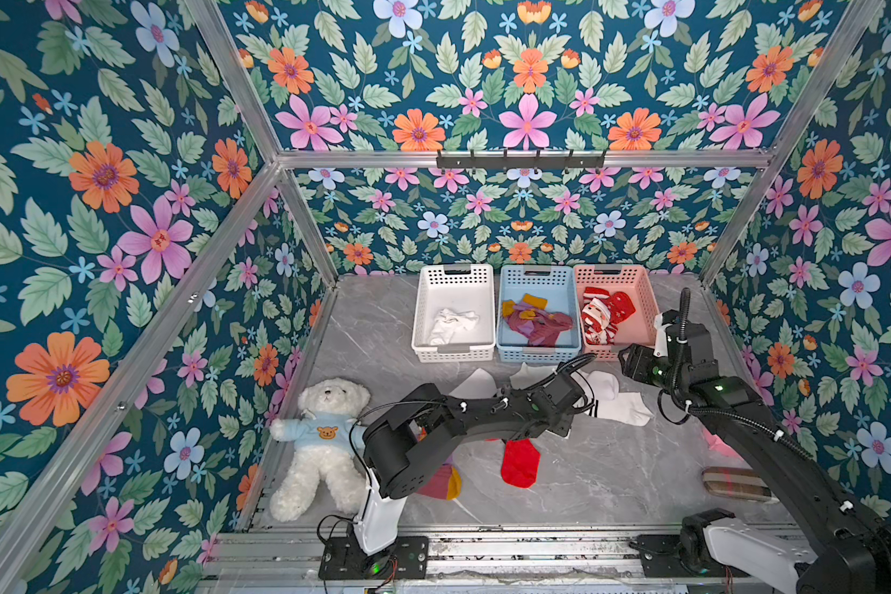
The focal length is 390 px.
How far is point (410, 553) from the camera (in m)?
0.753
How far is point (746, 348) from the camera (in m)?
1.092
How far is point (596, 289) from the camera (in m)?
1.174
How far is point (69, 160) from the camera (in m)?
0.522
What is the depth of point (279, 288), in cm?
101.4
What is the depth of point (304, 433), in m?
0.818
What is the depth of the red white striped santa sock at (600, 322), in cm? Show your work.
Actual size ≈ 12.1 cm
Edge pixels: (600, 298), (600, 345)
Apparent size = 345 - 298 = 47 px
Distance = focal length * actual size / apparent size = 390 * 12.1 / 47 = 100.4 cm
